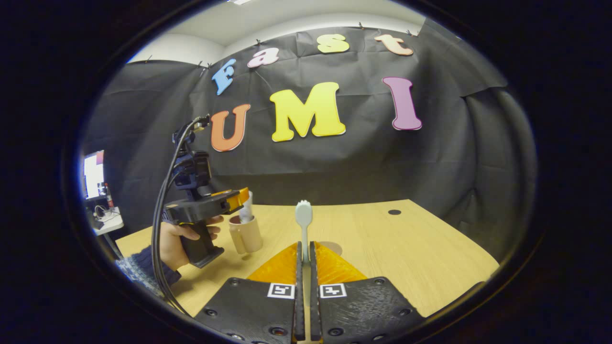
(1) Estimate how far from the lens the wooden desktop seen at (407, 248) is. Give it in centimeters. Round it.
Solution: 27 cm
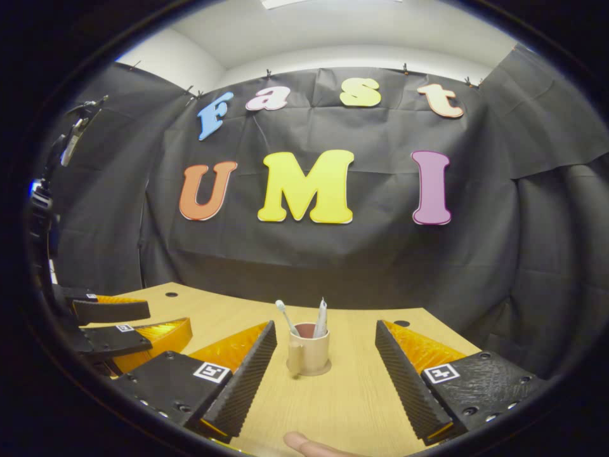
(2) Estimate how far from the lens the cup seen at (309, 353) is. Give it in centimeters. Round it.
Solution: 29 cm
